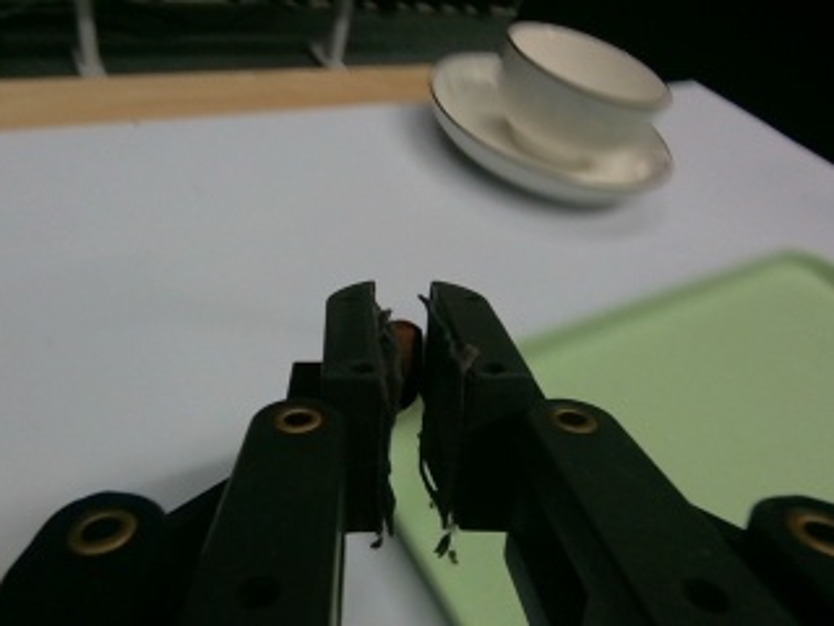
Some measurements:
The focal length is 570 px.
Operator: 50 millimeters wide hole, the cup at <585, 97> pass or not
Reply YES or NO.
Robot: NO
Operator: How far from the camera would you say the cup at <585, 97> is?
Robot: roughly 342 millimeters
